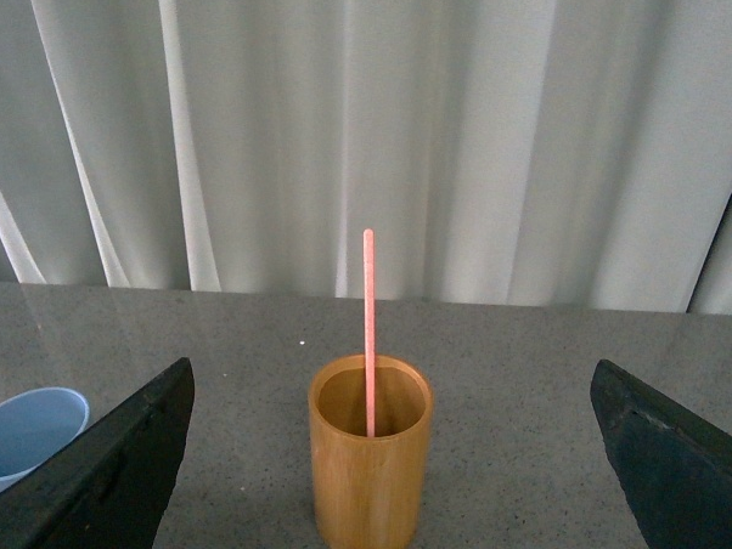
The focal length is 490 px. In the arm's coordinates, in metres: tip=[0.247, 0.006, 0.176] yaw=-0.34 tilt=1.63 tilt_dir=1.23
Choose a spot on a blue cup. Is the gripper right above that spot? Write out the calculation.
Blue cup: pixel (31, 426)
Spot straight below the gripper: below the picture
Offset right in the picture ≈ -0.244 m
Offset up in the picture ≈ 0.184 m
Picture right, in the arm's axes = (cos(yaw), sin(yaw)) = (cos(-0.34), sin(-0.34)) = (0.943, -0.333)
Picture up, in the arm's axes = (-sin(yaw), cos(yaw)) = (0.333, 0.943)
Move = offset right × picture right + offset up × picture up = -0.244 × (0.943, -0.333) + 0.184 × (0.333, 0.943) = (-0.169, 0.255) m
New position = tip + move = (0.247, 0.006) + (-0.169, 0.255) = (0.078, 0.261) m
Distance to move = √((-0.169)² + 0.255²) = 0.306 m
Lined up (within 0.02 m)? 0.306 ≥ 0.02, so no
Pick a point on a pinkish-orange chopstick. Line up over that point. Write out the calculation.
Pinkish-orange chopstick: pixel (369, 329)
Spot straight below the gripper: below the picture
Offset right in the picture ≈ 0.007 m
Offset up in the picture ≈ 0.206 m
Picture right, in the arm's axes = (cos(yaw), sin(yaw)) = (cos(-0.34), sin(-0.34)) = (0.943, -0.333)
Picture up, in the arm's axes = (-sin(yaw), cos(yaw)) = (0.333, 0.943)
Move = offset right × picture right + offset up × picture up = 0.007 × (0.943, -0.333) + 0.206 × (0.333, 0.943) = (0.075, 0.192) m
New position = tip + move = (0.247, 0.006) + (0.075, 0.192) = (0.322, 0.198) m
Distance to move = √(0.075² + 0.192²) = 0.206 m
Lined up to begin with (within 0.02 m)? 0.206 ≥ 0.02, so no
